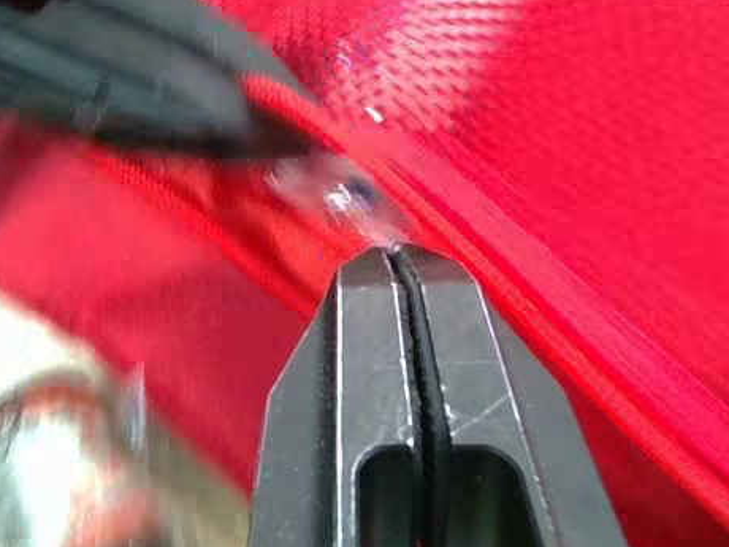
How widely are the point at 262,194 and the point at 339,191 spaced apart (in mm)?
21

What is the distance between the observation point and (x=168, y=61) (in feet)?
0.341

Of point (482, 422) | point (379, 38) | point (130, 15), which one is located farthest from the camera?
point (379, 38)

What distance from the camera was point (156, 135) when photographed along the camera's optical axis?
0.348 feet

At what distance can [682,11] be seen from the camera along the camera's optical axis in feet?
0.413

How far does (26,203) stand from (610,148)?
131 millimetres

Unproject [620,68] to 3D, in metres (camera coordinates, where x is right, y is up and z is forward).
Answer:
(0.052, 0.042, 0.125)

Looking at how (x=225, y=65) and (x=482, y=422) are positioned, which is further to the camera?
(x=225, y=65)

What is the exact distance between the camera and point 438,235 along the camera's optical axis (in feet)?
0.329

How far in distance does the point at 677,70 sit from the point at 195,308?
0.352 feet

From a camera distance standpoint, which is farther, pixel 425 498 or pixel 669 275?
pixel 669 275

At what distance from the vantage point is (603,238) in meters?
0.114

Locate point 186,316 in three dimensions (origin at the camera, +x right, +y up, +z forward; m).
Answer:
(-0.036, -0.009, 0.123)

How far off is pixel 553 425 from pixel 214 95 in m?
0.078

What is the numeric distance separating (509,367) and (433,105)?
0.245 ft

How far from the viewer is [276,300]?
11.6 cm

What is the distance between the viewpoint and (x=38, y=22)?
10.3cm

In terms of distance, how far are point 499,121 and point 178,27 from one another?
0.215ft

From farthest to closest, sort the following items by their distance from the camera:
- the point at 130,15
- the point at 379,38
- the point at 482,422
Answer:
the point at 379,38 → the point at 130,15 → the point at 482,422

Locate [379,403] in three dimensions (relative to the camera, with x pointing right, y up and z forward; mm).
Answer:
(1, -13, 62)

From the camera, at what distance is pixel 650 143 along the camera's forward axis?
0.120 meters

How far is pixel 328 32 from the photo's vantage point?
13.2 centimetres

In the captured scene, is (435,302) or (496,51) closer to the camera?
(435,302)
